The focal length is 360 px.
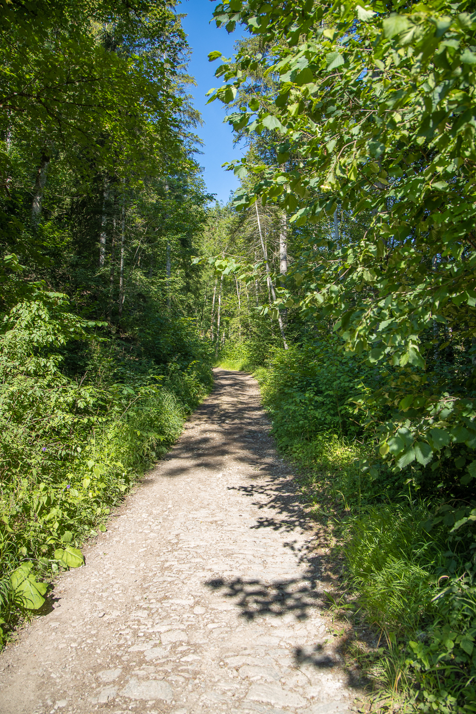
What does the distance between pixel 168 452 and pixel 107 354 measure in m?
2.79

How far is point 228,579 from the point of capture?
3439 mm

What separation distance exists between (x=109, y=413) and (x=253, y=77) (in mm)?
13605

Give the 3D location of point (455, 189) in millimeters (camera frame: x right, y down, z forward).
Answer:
(1393, -1075, 2305)

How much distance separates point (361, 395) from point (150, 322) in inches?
397

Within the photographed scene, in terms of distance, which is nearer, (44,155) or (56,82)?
(56,82)

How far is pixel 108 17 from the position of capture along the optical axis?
22.2ft

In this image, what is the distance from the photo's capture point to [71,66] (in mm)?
5875

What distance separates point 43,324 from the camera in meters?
4.79

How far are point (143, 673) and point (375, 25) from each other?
4567mm

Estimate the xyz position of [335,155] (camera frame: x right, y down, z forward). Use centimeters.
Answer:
(62, -129, 229)

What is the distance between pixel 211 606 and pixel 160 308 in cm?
1155

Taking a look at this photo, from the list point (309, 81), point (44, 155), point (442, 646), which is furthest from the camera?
point (44, 155)

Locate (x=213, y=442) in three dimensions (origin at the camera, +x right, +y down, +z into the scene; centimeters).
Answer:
(-55, 194, 816)

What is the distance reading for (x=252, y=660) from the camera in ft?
8.29

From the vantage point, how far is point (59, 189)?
38.8 feet

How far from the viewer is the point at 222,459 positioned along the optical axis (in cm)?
703

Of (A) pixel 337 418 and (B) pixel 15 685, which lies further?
(A) pixel 337 418

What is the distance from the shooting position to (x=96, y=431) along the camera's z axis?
5.64 metres

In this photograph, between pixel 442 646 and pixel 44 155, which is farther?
pixel 44 155

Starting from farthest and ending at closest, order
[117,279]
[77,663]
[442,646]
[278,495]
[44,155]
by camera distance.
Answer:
[117,279], [44,155], [278,495], [77,663], [442,646]

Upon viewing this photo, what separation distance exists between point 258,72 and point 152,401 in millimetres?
11155

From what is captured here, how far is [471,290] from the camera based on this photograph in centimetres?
206
